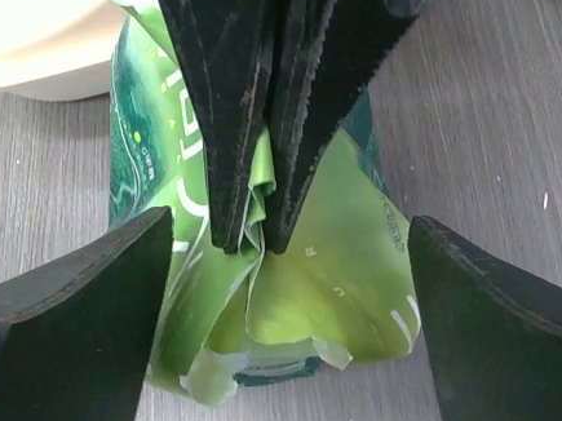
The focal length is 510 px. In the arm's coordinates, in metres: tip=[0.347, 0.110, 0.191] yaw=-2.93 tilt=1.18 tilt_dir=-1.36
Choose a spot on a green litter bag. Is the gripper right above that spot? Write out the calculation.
Green litter bag: pixel (251, 317)
Spot straight below the gripper: (288, 225)
Error right in the picture ≈ -0.008 m
Error up in the picture ≈ -0.027 m
Picture right, in the arm's axes = (cos(yaw), sin(yaw)) = (cos(-2.93), sin(-2.93)) = (-0.978, -0.210)
Picture up, in the arm's axes = (-sin(yaw), cos(yaw)) = (0.210, -0.978)
Move = error right × picture right + error up × picture up = -0.008 × (-0.978, -0.210) + (-0.027) × (0.210, -0.978) = (0.002, 0.028) m
New position = tip + move = (0.347, 0.110) + (0.002, 0.028) = (0.349, 0.138) m
Length of the move = √(0.002² + 0.028²) = 0.028 m
Lined up (within 0.02 m)? 0.028 ≥ 0.02, so no
